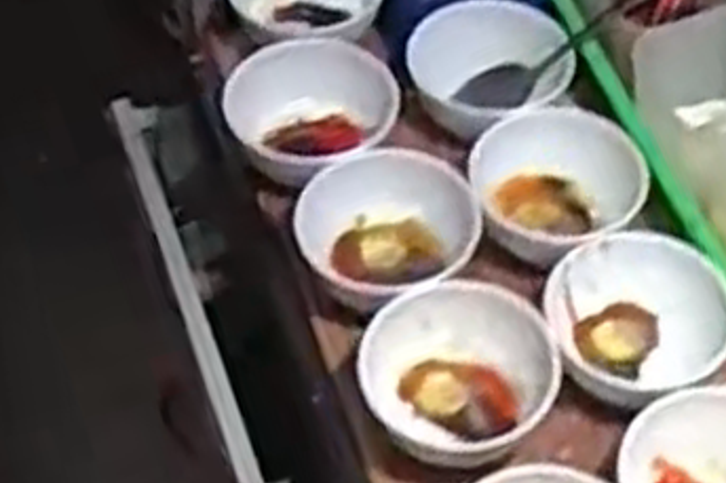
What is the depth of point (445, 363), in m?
0.695
